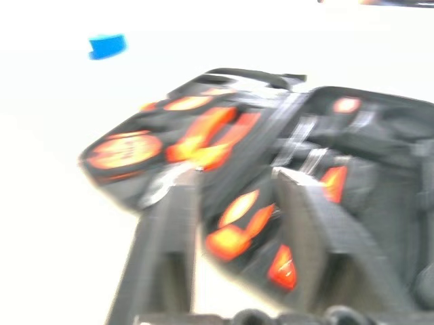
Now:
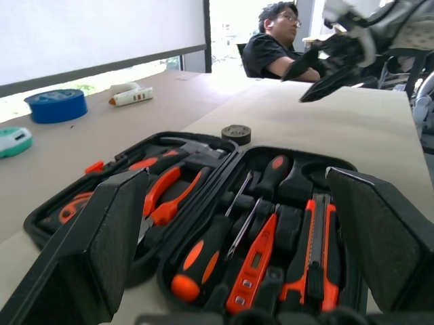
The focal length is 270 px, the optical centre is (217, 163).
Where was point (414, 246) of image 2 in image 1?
on the gripper
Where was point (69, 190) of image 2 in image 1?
[120, 129]
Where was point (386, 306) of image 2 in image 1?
on the gripper
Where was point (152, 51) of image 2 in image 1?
out of view
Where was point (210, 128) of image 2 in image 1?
[270, 65]
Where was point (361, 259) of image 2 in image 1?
on the gripper
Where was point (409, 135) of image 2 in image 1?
out of view
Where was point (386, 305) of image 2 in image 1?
on the gripper
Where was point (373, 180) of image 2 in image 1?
on the gripper
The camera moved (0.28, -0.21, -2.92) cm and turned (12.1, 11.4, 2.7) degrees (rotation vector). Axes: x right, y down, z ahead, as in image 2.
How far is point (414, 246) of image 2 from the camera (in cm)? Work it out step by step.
Same point in image 1: it moves with the camera, so can't triangulate
Estimated depth ≈ 6.0 cm
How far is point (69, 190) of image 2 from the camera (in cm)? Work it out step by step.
Same point in image 1: (120, 129)
Lens distortion: small
Without the rotation = (120, 129) rotated by (-12.1, -11.4, -2.7) degrees = (54, 192)
Disparity in x = 54 - 69 = -15 px
Pixels from centre = 54 - 217 = -163 px
Depth = (focal length × move right - pixels from centre × move ahead) / disparity = (270 × 0.28 - (-163) × (-2.92)) / (-15) = (75.6 - 475.96) / (-15) = -400.36 / (-15) = 26.7 cm
